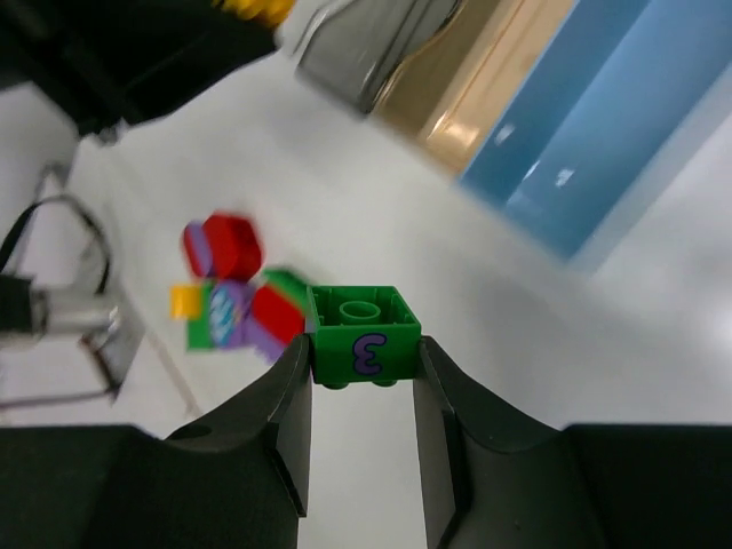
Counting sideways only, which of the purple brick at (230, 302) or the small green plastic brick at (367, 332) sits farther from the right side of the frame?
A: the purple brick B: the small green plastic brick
A

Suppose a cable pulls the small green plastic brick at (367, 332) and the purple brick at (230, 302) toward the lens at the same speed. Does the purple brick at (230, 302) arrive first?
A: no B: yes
A

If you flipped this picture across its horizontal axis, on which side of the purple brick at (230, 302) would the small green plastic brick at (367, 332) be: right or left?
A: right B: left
A

